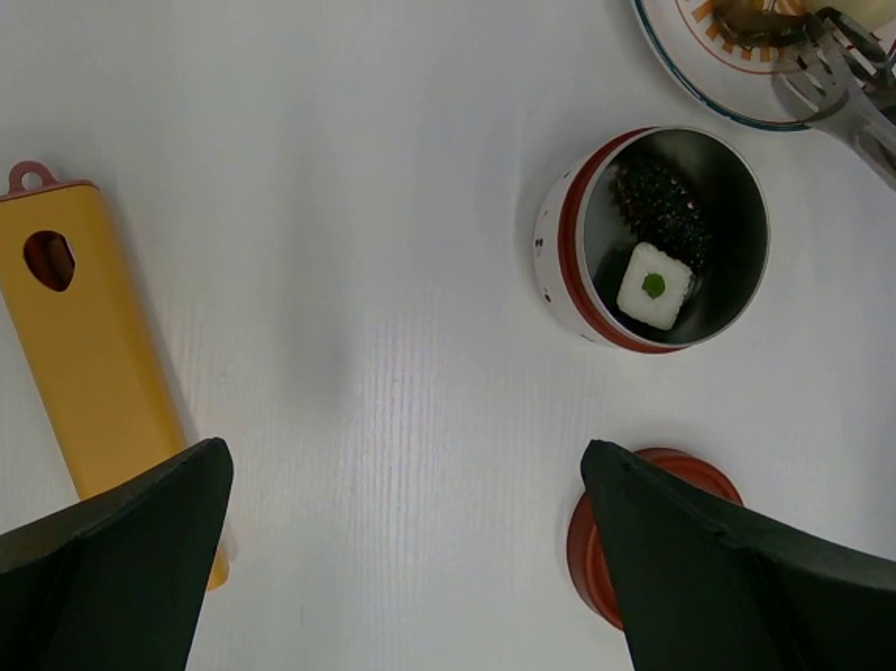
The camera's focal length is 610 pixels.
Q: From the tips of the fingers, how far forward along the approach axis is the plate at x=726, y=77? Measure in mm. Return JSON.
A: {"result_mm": 283}
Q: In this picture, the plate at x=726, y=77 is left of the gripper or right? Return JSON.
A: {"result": "right"}
